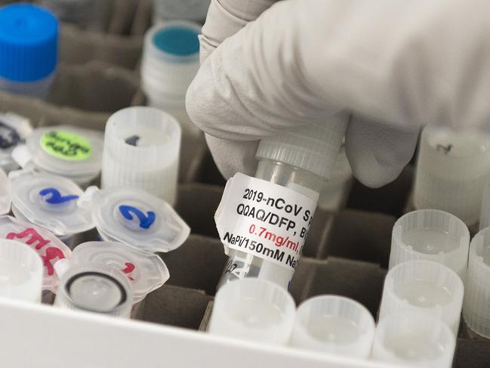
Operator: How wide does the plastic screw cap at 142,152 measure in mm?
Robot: 13 mm
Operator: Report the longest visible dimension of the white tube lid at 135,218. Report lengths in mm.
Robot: 18 mm
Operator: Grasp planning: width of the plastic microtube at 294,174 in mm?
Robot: 10 mm
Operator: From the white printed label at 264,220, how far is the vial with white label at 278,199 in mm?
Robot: 4 mm
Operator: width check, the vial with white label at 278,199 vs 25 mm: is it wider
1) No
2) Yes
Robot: 1
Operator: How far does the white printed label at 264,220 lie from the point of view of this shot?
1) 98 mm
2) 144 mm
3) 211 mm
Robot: 3
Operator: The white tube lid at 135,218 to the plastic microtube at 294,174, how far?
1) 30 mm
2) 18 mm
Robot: 1
